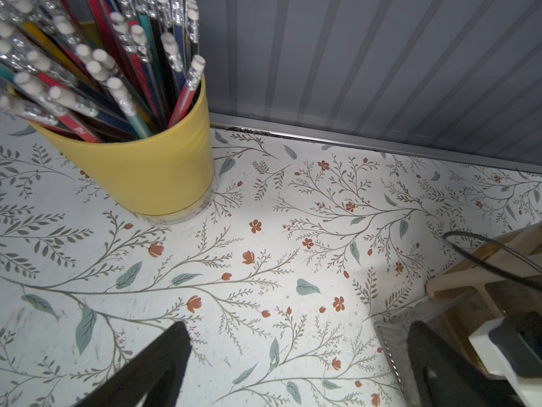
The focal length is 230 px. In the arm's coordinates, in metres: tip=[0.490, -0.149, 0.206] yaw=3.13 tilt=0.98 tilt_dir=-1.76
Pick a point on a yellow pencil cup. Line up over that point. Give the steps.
Yellow pencil cup: at (154, 173)
Going straight down, the gripper lands at: (255, 331)
Offset right in the picture ≈ -0.096 m
Offset up in the picture ≈ 0.100 m
Picture right, in the arm's axes = (cos(yaw), sin(yaw)) = (cos(3.13), sin(3.13)) = (-1.000, 0.012)
Picture up, in the arm's axes = (-sin(yaw), cos(yaw)) = (-0.012, -1.000)
Move = offset right · picture right + offset up · picture up = -0.096 · (-1.000, 0.012) + 0.100 · (-0.012, -1.000) = (0.095, -0.101) m
Target = tip + move = (0.490, -0.149) + (0.095, -0.101) = (0.585, -0.250) m
Distance to move = √(0.095² + (-0.101)²) = 0.139 m
Lined up to begin with (within 0.02 m)? 0.139 ≥ 0.02, so no
